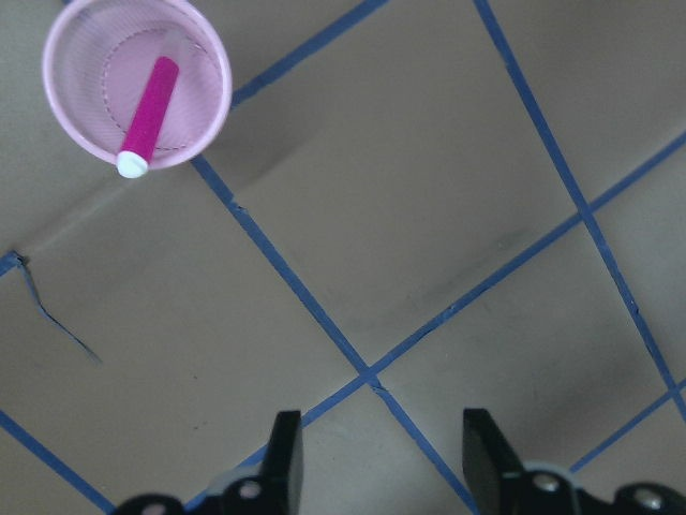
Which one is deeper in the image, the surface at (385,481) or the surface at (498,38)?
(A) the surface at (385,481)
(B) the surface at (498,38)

A

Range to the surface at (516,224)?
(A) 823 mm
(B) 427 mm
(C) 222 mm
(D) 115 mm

B

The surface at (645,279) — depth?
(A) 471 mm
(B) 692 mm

A

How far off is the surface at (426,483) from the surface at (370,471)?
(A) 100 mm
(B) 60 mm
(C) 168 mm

B

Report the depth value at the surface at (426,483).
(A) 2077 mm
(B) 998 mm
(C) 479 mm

C

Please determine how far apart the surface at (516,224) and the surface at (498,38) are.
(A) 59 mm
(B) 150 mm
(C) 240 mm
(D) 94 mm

B

